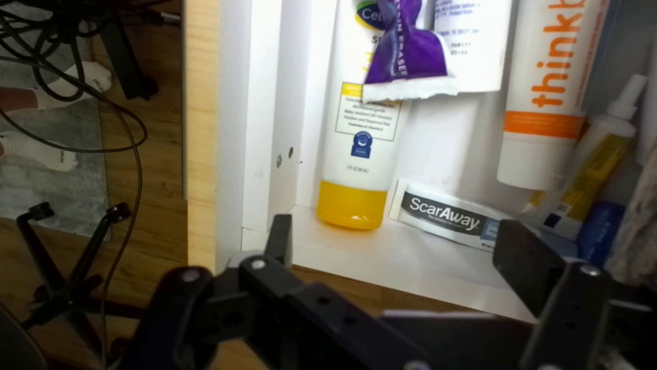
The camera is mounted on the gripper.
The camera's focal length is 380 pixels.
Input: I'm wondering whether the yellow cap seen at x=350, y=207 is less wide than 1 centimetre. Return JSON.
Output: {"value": false}
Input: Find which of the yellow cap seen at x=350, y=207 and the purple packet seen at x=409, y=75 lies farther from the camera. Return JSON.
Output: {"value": "yellow cap"}
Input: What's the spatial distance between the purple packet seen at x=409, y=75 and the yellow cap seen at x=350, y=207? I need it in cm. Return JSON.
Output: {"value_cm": 9}
